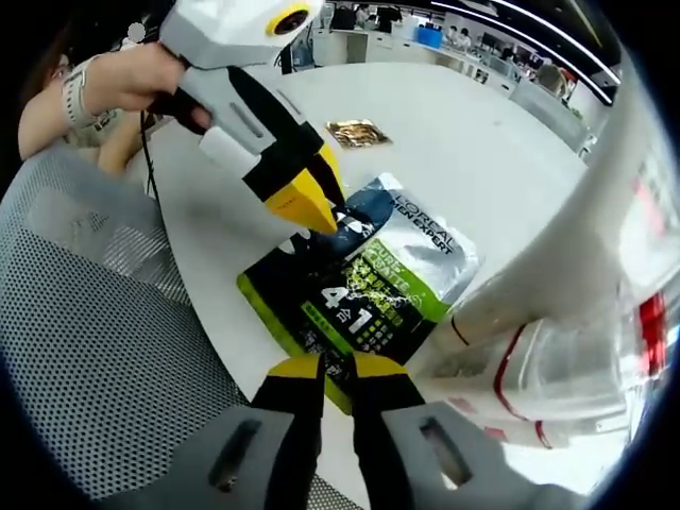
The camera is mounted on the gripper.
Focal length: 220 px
Q: Check: the point at [251, 118] nearer than 2 inches to camera? Return a boolean.
A: false
Q: Check: the point at [481, 322] nearer than 7.4 inches to camera? Return a boolean.
A: true
Q: Check: the point at [210, 270] nearer than 14 inches to camera? Return a boolean.
A: true
